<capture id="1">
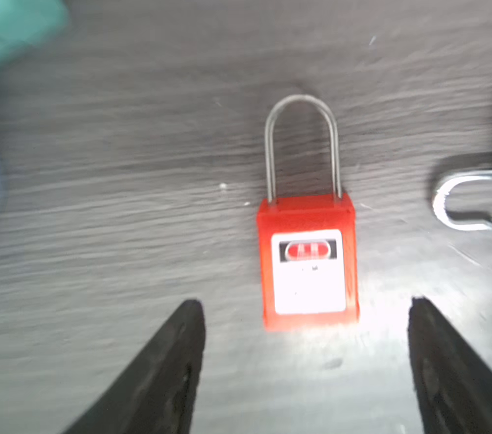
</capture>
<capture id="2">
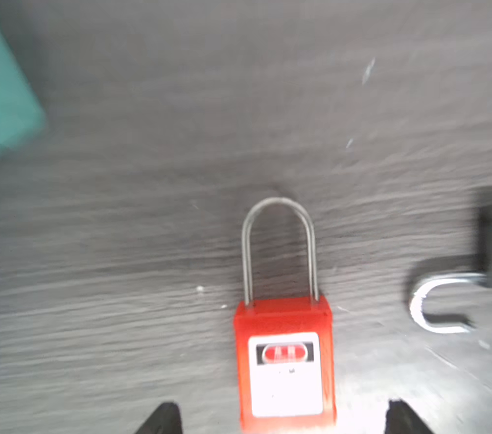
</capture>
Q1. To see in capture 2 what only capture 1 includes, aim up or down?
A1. Down.

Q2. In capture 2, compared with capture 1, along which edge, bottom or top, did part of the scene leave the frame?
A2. Bottom.

